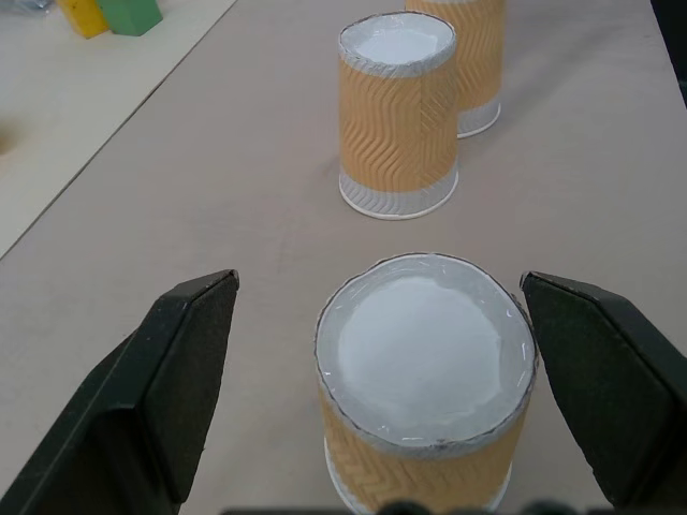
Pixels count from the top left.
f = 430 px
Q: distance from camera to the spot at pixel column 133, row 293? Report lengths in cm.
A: That's 23.4 centimetres.
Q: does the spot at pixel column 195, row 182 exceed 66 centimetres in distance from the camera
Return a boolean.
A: false
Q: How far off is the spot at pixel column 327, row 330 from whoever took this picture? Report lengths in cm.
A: Looks like 10.9 centimetres.
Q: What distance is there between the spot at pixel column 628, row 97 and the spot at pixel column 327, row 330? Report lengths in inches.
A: 11.5 inches or so.
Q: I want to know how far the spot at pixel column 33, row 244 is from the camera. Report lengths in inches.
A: About 10.7 inches from the camera.
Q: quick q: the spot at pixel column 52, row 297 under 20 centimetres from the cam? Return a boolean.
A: false
